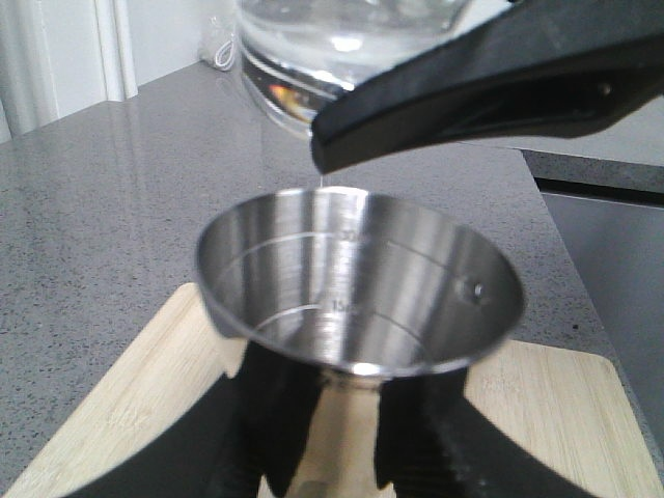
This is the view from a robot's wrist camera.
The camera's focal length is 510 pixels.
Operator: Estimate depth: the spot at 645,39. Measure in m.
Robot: 0.083 m
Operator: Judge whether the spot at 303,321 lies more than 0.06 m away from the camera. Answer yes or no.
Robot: yes
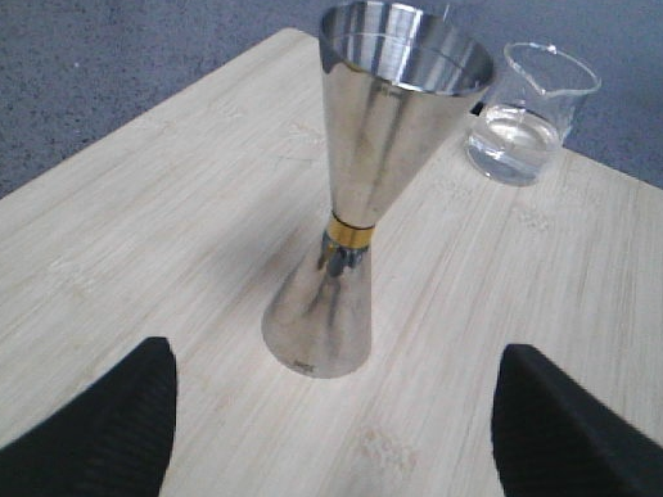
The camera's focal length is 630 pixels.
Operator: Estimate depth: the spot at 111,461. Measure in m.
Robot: 0.084 m
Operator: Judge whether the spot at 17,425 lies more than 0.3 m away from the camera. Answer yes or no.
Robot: no
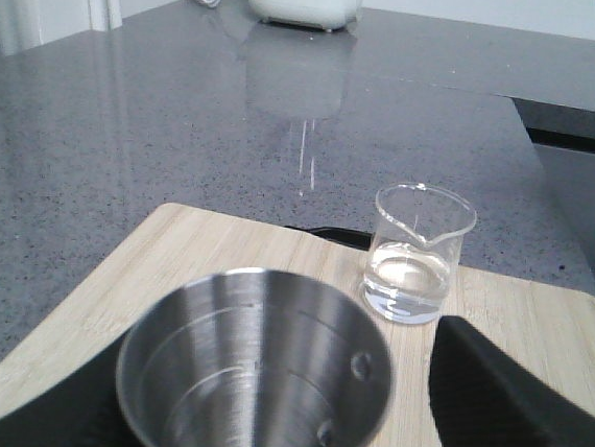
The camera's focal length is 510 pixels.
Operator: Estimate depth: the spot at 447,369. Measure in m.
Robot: 0.106 m
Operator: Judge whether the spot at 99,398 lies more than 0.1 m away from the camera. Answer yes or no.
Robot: no
